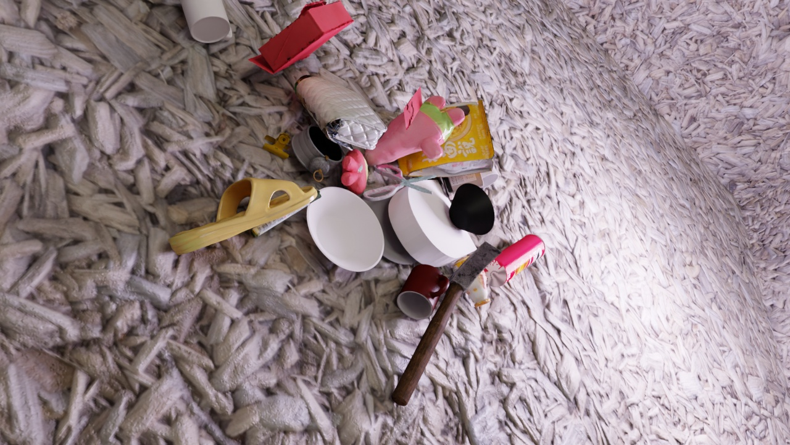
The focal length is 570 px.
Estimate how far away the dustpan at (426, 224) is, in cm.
124.2
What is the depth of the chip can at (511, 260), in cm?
137.3
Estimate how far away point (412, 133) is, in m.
1.200
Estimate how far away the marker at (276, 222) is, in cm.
98.3
